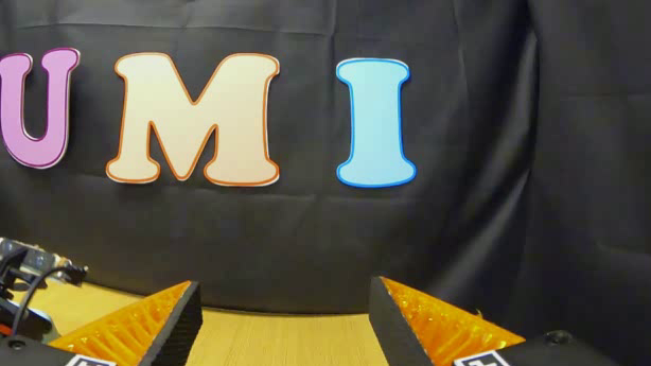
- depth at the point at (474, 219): 825 mm
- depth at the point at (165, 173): 678 mm
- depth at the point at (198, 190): 697 mm
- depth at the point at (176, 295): 141 mm
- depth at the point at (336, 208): 754 mm
